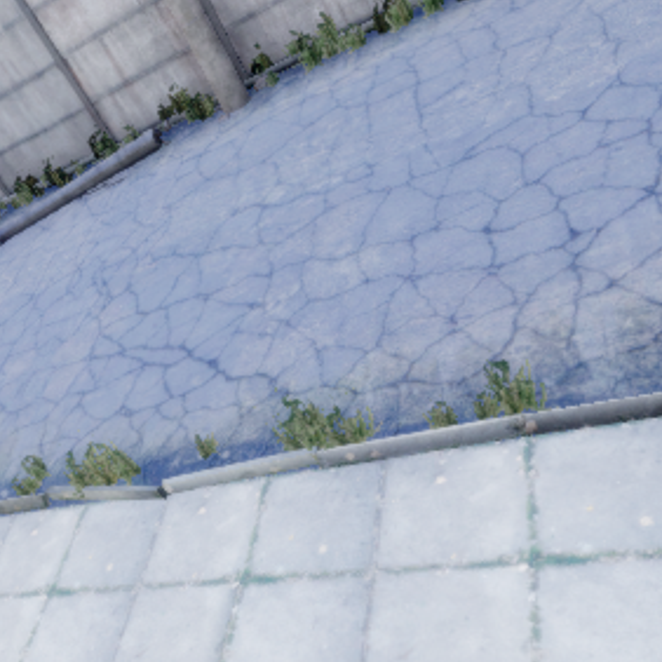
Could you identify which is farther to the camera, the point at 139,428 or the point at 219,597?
the point at 139,428

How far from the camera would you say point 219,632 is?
202 inches

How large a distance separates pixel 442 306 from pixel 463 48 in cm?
515

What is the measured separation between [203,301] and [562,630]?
18.5 ft

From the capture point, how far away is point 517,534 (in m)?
4.95

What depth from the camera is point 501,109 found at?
9.13m

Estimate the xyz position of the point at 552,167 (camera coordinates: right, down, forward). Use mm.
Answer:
(1938, -1456, 7852)

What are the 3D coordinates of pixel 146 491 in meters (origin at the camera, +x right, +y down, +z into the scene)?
(-1.65, 1.44, 6.44)

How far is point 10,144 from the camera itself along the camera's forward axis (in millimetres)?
15243

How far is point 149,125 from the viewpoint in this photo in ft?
48.4

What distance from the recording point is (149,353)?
8486 mm

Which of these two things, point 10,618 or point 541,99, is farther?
point 541,99

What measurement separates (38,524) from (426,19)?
9204 millimetres

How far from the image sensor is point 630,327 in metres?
5.93

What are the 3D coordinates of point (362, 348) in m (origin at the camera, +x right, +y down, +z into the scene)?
(0.22, 0.19, 6.96)

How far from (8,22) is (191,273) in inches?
302

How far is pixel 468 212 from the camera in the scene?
7.89 meters

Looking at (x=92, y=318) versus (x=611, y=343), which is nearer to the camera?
(x=611, y=343)

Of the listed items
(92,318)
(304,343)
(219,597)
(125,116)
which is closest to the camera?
(219,597)

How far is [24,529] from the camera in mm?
6958

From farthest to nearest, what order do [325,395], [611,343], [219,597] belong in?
[325,395], [611,343], [219,597]

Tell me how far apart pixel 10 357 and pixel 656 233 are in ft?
25.7

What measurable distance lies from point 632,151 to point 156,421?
194 inches
